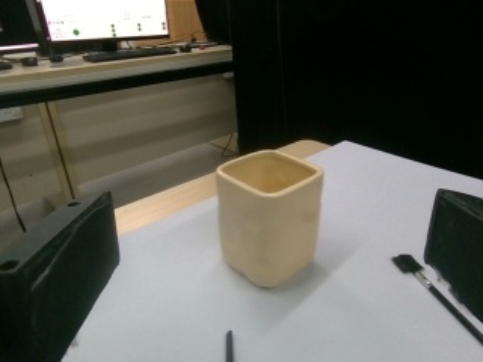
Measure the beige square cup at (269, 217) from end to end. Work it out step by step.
Real size ≈ 13.9 cm
Opposite edges: (269, 150), (269, 285)
Size in pixels = 285 − 150 = 135 px
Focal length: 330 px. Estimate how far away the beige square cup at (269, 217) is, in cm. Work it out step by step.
Depth = focal length × real size ÷ size in pixels = 330 × 13.9 ÷ 135 = 34.0 cm
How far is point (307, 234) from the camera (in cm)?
31.7
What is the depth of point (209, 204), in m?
0.47
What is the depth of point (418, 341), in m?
0.27
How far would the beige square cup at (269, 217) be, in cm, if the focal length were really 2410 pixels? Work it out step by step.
Depth = focal length × real size ÷ size in pixels = 2410 × 13.9 ÷ 135 = 248.1 cm
